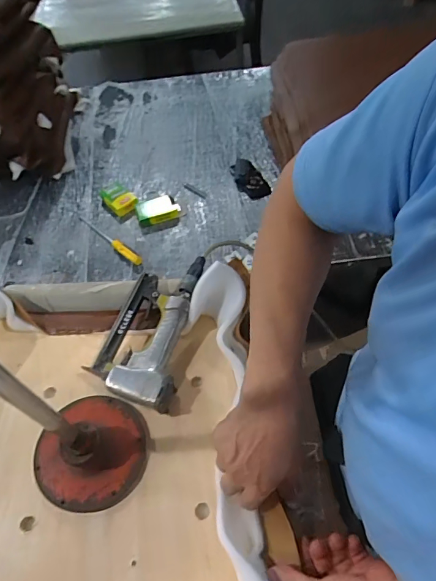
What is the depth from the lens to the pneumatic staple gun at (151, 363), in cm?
63.3
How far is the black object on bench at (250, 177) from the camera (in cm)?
136.2
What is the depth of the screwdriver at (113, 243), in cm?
122.9
